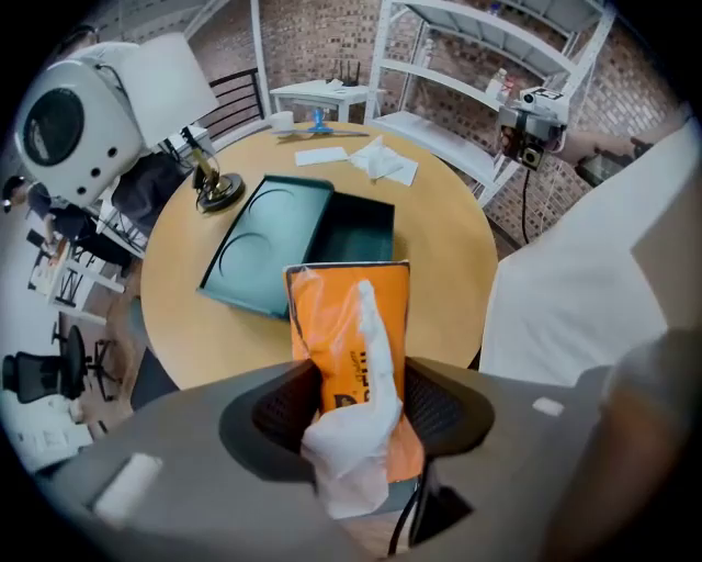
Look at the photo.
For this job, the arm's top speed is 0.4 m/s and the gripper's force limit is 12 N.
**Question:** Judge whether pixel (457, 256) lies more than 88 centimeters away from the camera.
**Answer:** nope

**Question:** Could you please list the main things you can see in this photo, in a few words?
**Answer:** Round table, tray, packet, papers, shelves, office chair

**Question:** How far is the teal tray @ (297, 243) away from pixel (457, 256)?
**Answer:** Straight line: 36.2 centimeters.

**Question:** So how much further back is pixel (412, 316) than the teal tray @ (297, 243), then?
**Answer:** Approximately 5.9 centimeters.

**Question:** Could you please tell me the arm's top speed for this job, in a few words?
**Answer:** 0.4 m/s

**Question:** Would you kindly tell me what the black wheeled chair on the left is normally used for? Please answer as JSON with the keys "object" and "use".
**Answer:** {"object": "chair", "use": "sitting on"}

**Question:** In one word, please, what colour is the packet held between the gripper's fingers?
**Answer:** Orange

